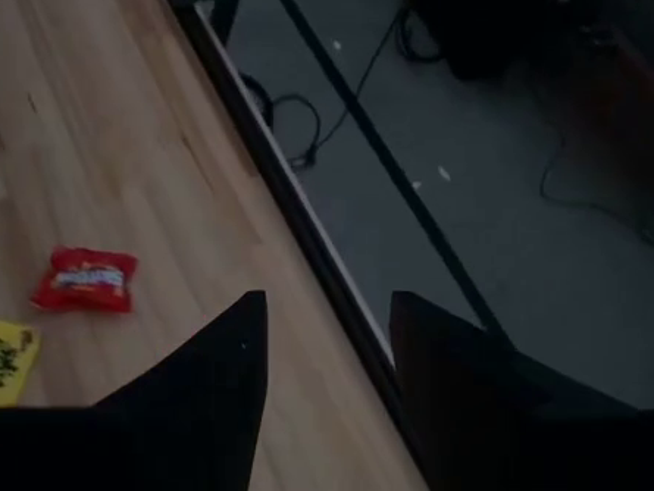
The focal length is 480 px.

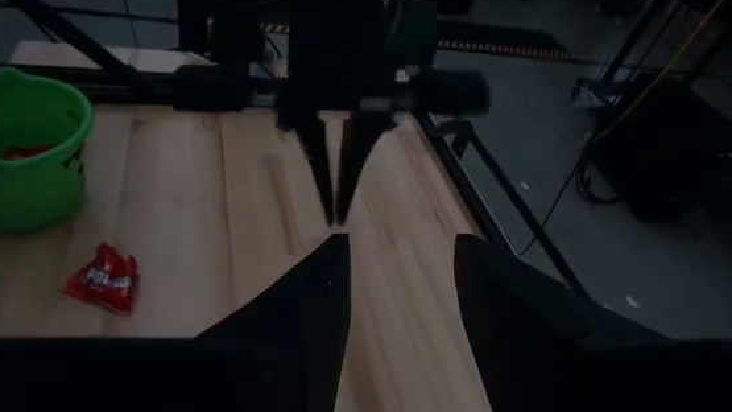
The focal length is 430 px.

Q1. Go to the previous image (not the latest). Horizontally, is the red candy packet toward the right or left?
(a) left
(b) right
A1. (a) left

